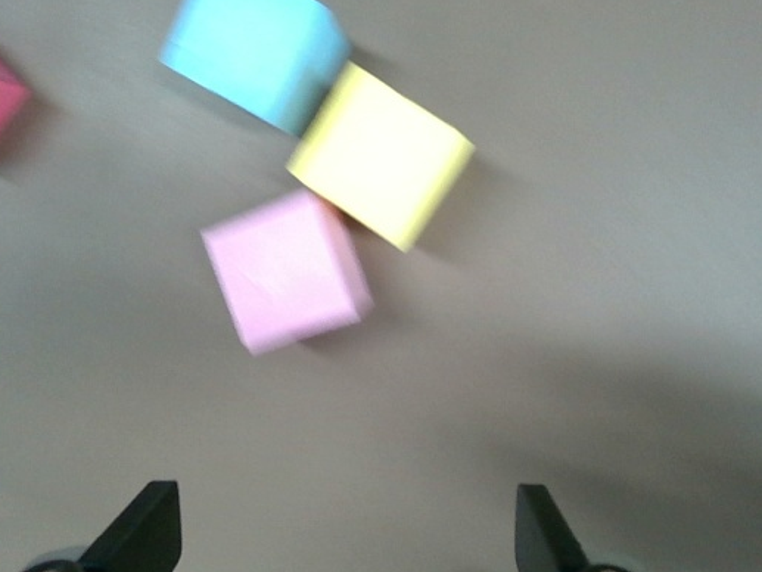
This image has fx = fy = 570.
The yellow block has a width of 72 mm.
